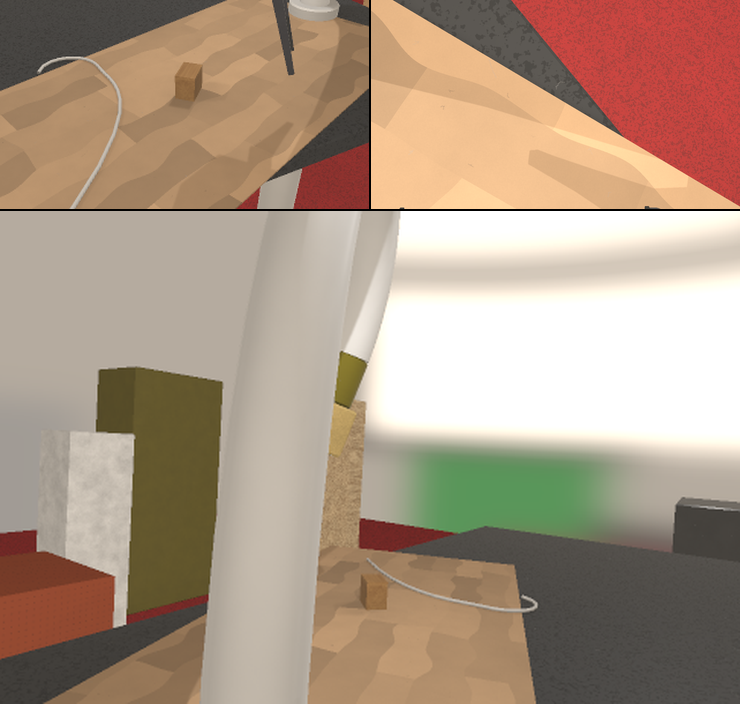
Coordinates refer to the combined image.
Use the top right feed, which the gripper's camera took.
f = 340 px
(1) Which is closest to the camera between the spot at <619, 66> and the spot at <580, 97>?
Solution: I'd say the spot at <580, 97>.
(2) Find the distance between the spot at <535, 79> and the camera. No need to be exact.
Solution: It's 18 cm away.
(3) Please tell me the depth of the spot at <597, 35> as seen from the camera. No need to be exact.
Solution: Depth: 90 cm.
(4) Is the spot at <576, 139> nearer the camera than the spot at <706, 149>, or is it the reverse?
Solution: The spot at <576, 139> is closer.
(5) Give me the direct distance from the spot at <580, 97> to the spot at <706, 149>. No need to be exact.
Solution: Approximately 84 cm.
